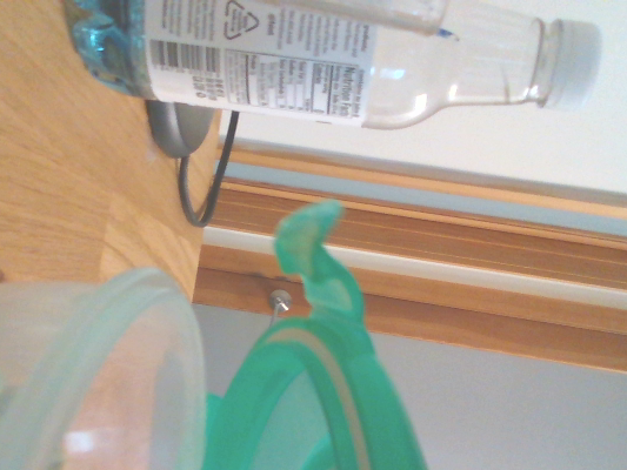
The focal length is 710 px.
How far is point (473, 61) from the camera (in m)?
0.27
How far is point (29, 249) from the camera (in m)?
0.28
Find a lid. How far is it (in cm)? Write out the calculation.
Location: (578, 53)
Endpoints: (555, 63), (597, 68)
Apparent size = √((597 − 555)² + (68 − 63)²) = 42 px
Actual size ≈ 1.5 cm
Distance from the camera = focal length × actual size / apparent size = 710 × 1.5 / 42 = 25.4 cm
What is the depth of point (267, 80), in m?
0.27
